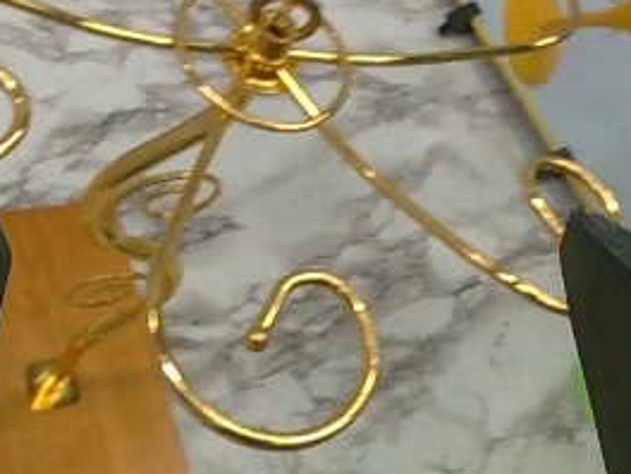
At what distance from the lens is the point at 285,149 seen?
677 mm

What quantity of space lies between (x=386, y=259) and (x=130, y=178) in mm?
363

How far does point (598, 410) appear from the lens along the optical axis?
0.137 metres

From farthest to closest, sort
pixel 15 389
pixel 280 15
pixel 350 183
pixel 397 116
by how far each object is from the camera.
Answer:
pixel 397 116
pixel 350 183
pixel 15 389
pixel 280 15

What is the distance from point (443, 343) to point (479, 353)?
2.8 centimetres

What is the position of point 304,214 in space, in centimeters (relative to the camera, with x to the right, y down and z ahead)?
(-0.7, -1.7, 65.9)

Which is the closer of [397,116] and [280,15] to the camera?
[280,15]

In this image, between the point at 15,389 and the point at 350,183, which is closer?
the point at 15,389

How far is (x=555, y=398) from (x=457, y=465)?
102mm

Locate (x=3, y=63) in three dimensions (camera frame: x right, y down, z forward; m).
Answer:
(-0.207, -0.115, 0.613)

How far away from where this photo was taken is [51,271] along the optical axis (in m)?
0.542

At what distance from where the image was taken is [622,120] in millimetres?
738

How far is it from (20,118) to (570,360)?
556 millimetres

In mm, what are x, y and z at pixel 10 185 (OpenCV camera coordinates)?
(-187, -32, 577)

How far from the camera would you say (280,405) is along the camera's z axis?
588 millimetres

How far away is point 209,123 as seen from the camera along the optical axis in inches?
12.10

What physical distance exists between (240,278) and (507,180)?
258mm

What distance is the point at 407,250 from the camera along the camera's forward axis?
2.239ft

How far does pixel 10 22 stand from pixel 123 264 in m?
0.199

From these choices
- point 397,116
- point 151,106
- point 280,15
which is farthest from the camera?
point 397,116

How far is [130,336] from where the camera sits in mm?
546

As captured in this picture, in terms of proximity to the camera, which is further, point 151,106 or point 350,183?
point 350,183

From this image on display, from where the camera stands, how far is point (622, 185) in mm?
735
